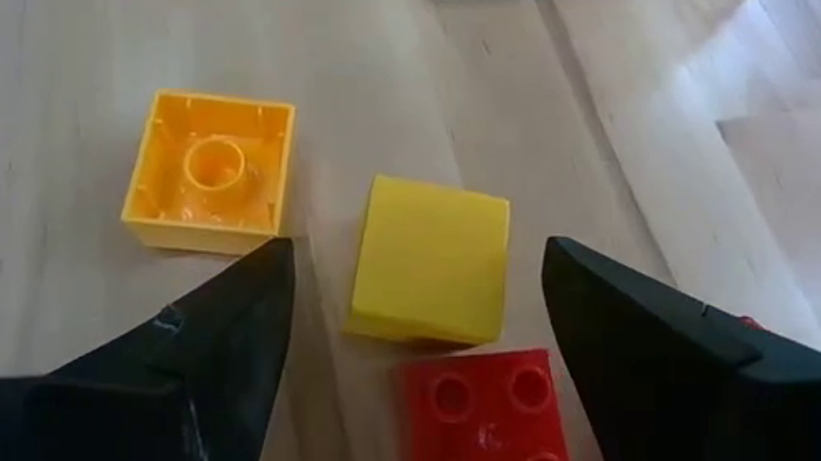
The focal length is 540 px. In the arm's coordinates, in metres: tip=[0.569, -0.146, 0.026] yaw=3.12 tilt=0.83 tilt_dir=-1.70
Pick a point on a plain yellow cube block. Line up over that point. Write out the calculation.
Plain yellow cube block: pixel (432, 259)
Where the gripper would land: (433, 266)
Error right in the image ≈ 0.000 m
Error up in the image ≈ 0.001 m
Image right, in the arm's axes = (cos(yaw), sin(yaw)) = (cos(3.12), sin(3.12)) = (-1.000, 0.022)
Image up, in the arm's axes = (-sin(yaw), cos(yaw)) = (-0.022, -1.000)
Move = error right × image right + error up × image up = 0.000 × (-1.000, 0.022) + 0.001 × (-0.022, -1.000) = (0.000, -0.001) m
Goal = tip + move = (0.569, -0.146) + (0.000, -0.001) = (0.569, -0.147) m
Length of the move = √(0.000² + (-0.001)²) = 0.001 m
Lined up already (within 0.02 m)? 0.001 < 0.02, so yes
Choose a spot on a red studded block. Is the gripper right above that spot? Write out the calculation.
Red studded block: pixel (495, 408)
Where the gripper would land: (433, 266)
Error right in the image ≈ 0.014 m
Error up in the image ≈ -0.026 m
Image right, in the arm's axes = (cos(yaw), sin(yaw)) = (cos(3.12), sin(3.12)) = (-1.000, 0.022)
Image up, in the arm's axes = (-sin(yaw), cos(yaw)) = (-0.022, -1.000)
Move = error right × image right + error up × image up = 0.014 × (-1.000, 0.022) + (-0.026) × (-0.022, -1.000) = (-0.013, 0.026) m
Goal = tip + move = (0.569, -0.146) + (-0.013, 0.026) = (0.556, -0.120) m
Length of the move = √((-0.013)² + 0.026²) = 0.029 m
Lined up (within 0.02 m)? 0.029 ≥ 0.02, so no
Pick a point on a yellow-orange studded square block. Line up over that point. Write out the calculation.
Yellow-orange studded square block: pixel (204, 168)
Where the gripper would land: (433, 266)
Error right in the image ≈ -0.048 m
Error up in the image ≈ 0.022 m
Image right, in the arm's axes = (cos(yaw), sin(yaw)) = (cos(3.12), sin(3.12)) = (-1.000, 0.022)
Image up, in the arm's axes = (-sin(yaw), cos(yaw)) = (-0.022, -1.000)
Move = error right × image right + error up × image up = -0.048 × (-1.000, 0.022) + 0.022 × (-0.022, -1.000) = (0.048, -0.023) m
Goal = tip + move = (0.569, -0.146) + (0.048, -0.023) = (0.617, -0.169) m
Length of the move = √(0.048² + (-0.023)²) = 0.053 m
Lined up already (within 0.02 m)? 0.053 ≥ 0.02, so no
